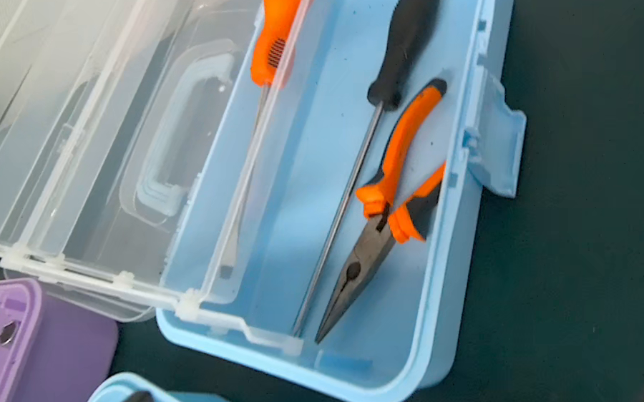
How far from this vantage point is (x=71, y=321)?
0.338m

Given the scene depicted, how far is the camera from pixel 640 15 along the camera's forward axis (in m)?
0.274

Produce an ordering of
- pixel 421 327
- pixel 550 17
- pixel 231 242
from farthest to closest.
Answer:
pixel 550 17
pixel 231 242
pixel 421 327

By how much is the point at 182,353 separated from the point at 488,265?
0.700 ft

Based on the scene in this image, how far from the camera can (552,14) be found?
0.996 ft

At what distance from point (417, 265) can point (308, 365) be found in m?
0.092

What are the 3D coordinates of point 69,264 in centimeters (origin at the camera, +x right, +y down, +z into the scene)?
(-13.3, 3.0, 28.1)

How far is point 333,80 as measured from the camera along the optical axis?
1.193 feet

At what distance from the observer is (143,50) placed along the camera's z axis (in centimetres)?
31.2

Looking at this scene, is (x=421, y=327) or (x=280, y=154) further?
(x=280, y=154)

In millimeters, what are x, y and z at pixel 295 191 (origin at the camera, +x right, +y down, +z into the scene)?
(-16, -8, 344)

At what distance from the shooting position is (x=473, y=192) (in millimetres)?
263

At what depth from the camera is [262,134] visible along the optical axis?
26.2cm

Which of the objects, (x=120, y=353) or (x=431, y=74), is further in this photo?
(x=120, y=353)

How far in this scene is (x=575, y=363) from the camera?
236mm

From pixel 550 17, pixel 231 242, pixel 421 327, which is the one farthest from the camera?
pixel 550 17

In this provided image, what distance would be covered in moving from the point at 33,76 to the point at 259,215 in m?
0.191

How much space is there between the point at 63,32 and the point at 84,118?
88 millimetres

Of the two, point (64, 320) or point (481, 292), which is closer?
point (481, 292)

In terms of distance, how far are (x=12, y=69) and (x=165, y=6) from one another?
106 millimetres

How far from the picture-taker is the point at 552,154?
273 millimetres

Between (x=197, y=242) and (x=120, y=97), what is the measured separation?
10.2 cm

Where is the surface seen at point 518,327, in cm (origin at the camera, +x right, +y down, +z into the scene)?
(10.6, 6.2, 25.3)
